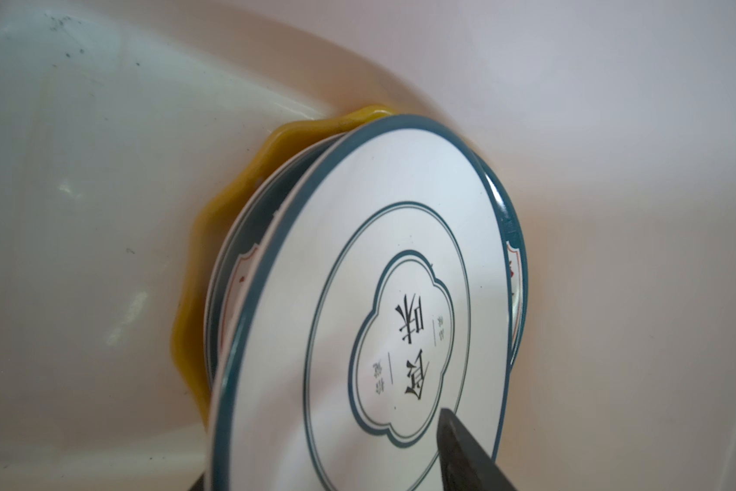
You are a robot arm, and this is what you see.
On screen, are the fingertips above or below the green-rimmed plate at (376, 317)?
below
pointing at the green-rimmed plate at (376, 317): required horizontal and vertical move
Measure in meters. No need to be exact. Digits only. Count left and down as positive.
[-0.01, -0.02]
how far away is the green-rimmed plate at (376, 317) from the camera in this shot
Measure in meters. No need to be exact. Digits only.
0.10
